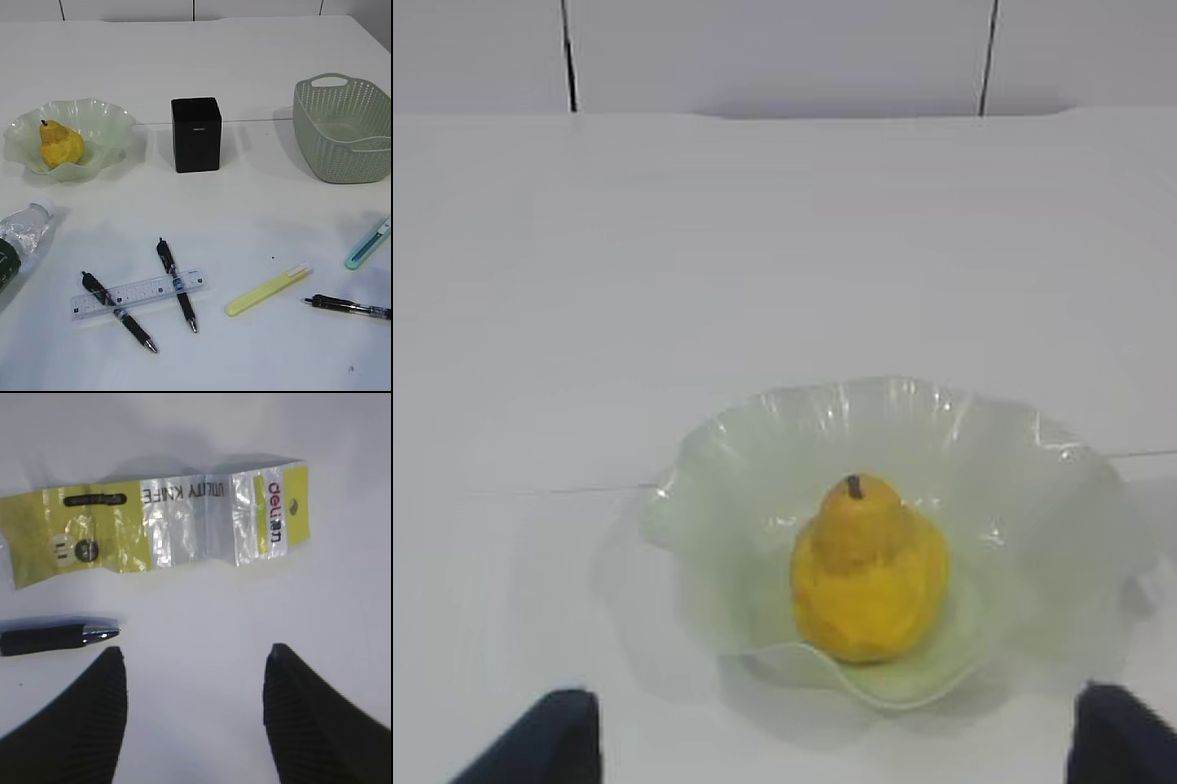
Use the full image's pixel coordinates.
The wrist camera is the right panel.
Q: The pear @ column 869, row 575 — depth? Answer in cm. Answer in JSON.
A: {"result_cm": 43.0}
Q: lateral offset of the pear @ column 869, row 575 from the gripper fingers? Answer in cm. Answer in JSON. Count right as positive.
A: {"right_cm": 1.8}
